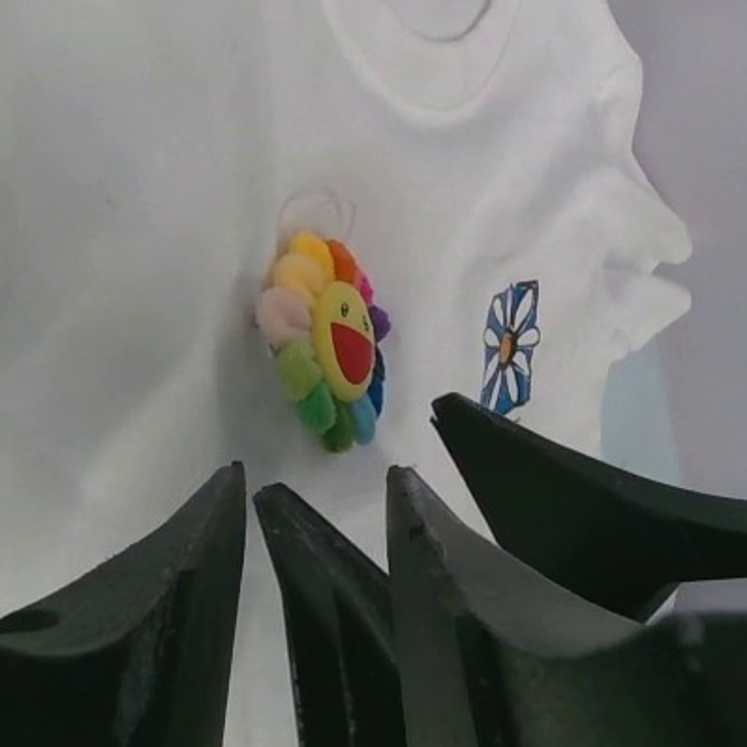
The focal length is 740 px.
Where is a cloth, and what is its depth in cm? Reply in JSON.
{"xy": [8, 166], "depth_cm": 15.7}
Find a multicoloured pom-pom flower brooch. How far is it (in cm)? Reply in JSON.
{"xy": [321, 321], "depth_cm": 22.7}
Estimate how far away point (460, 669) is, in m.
0.075
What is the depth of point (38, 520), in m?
0.175
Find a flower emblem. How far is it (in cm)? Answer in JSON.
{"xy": [513, 335], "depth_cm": 39.4}
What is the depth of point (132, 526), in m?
0.199
